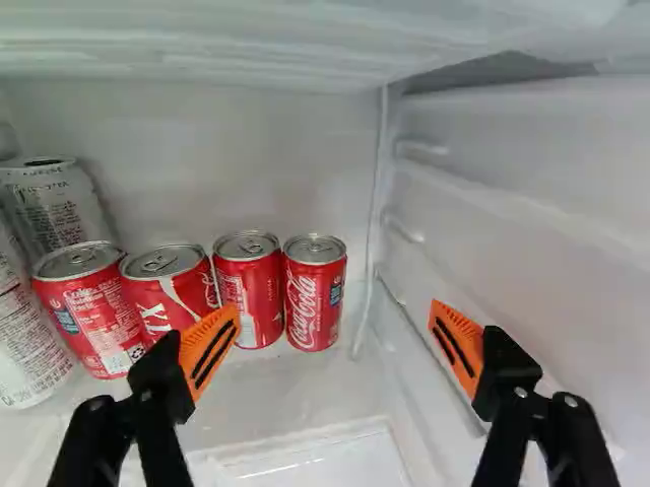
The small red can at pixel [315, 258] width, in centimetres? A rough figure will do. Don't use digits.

Five centimetres

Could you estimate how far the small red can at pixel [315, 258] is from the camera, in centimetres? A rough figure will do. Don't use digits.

Twenty centimetres

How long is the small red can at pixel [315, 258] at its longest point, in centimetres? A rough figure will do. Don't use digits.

Eleven centimetres

